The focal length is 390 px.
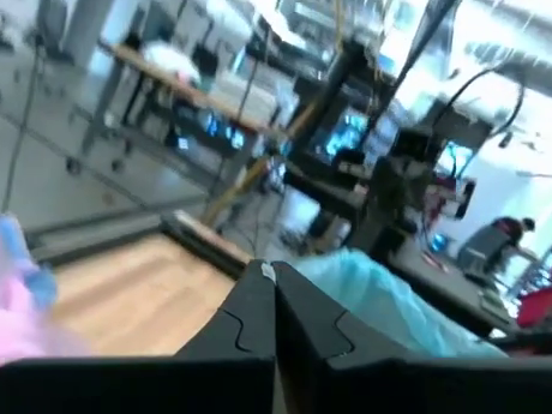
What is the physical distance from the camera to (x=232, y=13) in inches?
127.31

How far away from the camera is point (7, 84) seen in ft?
10.999

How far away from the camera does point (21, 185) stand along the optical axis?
2.068 metres

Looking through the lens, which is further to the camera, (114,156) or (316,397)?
(114,156)

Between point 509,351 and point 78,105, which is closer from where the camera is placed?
point 509,351

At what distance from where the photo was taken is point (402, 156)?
0.546m

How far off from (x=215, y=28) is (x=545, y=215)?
322.4 cm

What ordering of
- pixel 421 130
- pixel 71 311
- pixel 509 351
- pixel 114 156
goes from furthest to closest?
pixel 114 156 > pixel 509 351 > pixel 421 130 > pixel 71 311

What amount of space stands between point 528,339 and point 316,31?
3.399m

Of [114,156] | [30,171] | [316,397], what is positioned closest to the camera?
[316,397]

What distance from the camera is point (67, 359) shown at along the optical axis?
33mm

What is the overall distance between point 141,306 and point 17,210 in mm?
1767

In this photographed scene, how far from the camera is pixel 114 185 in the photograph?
271.3 centimetres

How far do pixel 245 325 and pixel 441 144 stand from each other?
1.838 feet

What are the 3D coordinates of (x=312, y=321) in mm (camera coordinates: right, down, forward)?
(6, 20, 70)

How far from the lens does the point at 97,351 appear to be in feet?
1.321

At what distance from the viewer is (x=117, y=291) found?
1.660 ft

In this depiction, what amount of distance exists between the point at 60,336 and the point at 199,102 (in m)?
1.889

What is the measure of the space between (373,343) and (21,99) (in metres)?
3.992

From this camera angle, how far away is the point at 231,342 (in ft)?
0.200

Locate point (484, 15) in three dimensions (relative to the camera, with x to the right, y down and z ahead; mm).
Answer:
(1718, -1596, 3408)

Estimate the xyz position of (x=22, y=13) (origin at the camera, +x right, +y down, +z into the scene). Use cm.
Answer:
(-200.9, -153.3, 289.0)

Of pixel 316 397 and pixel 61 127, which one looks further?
pixel 61 127
